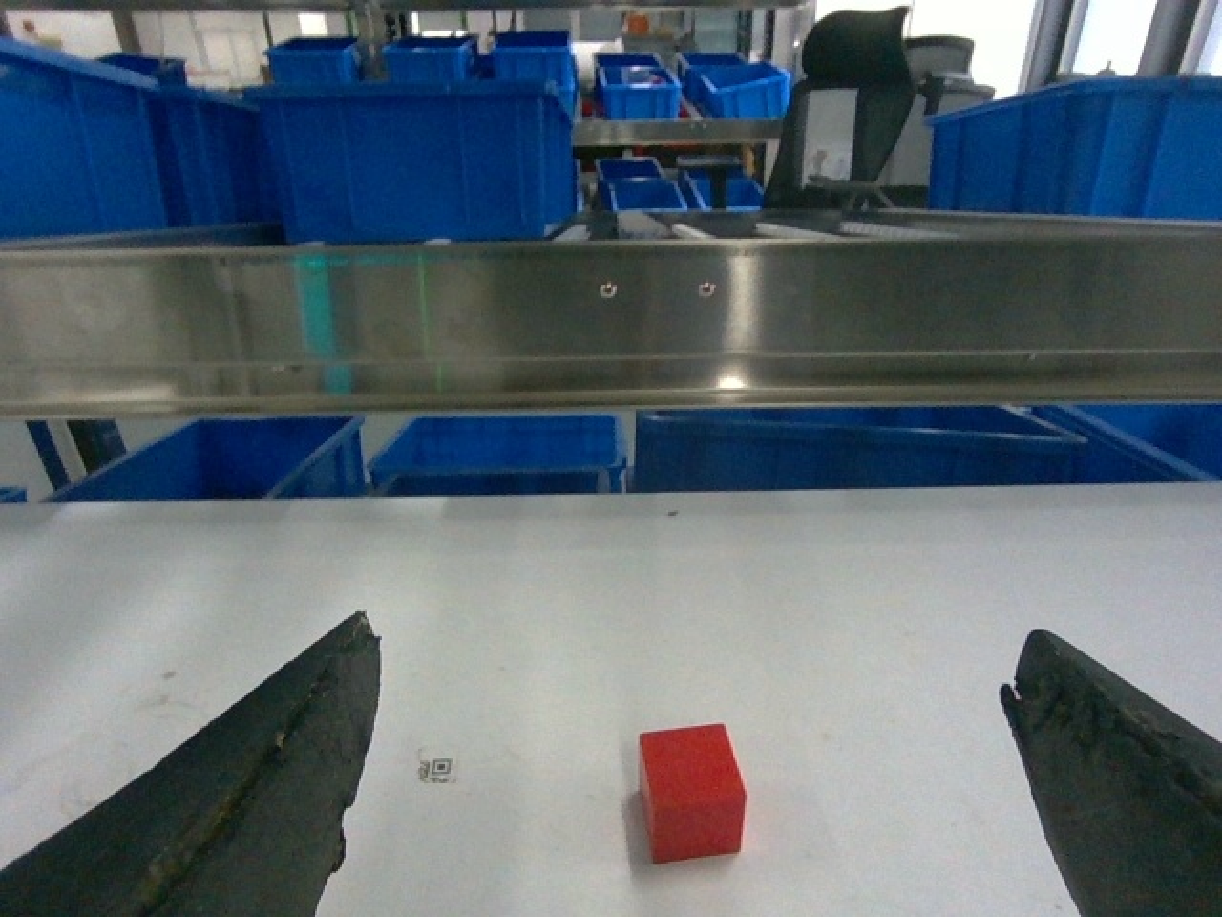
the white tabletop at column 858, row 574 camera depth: 0.463 m.
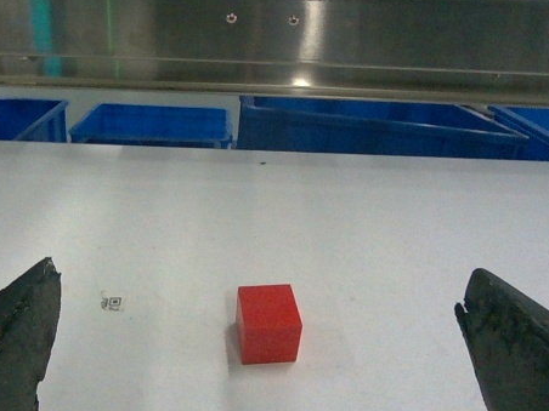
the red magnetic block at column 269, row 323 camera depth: 0.295 m.
